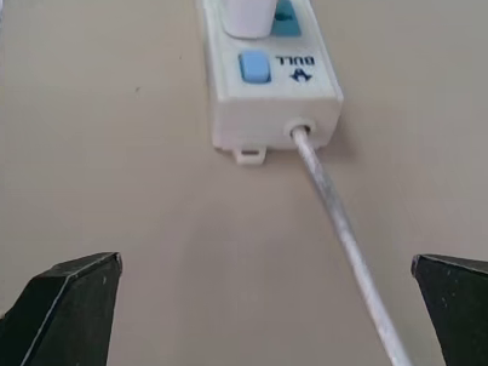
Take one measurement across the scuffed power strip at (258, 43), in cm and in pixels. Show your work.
Actual size ≈ 5.7 cm
Endpoints: (206, 49), (321, 37)
Apparent size = sqrt((321 - 206)^2 + (49 - 37)^2) = 116 px
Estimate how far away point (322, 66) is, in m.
0.218
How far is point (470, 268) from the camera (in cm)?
8.4
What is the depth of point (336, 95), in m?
0.209
